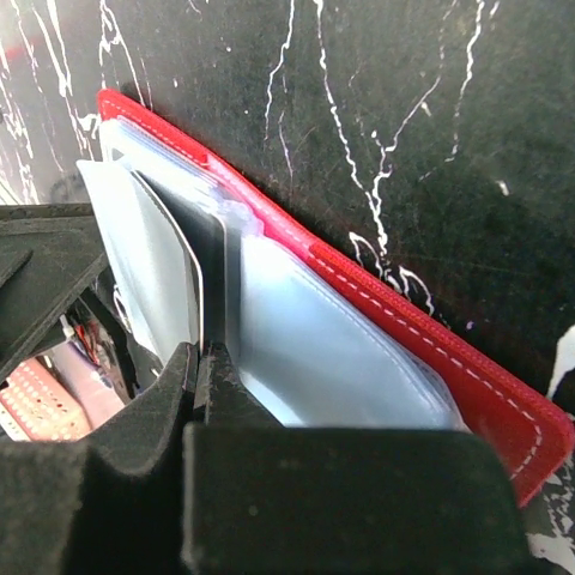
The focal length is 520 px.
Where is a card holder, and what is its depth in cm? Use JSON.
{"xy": [512, 416], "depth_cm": 8.7}
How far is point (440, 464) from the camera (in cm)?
3.2
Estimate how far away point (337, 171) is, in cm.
10.1
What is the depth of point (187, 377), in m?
0.113
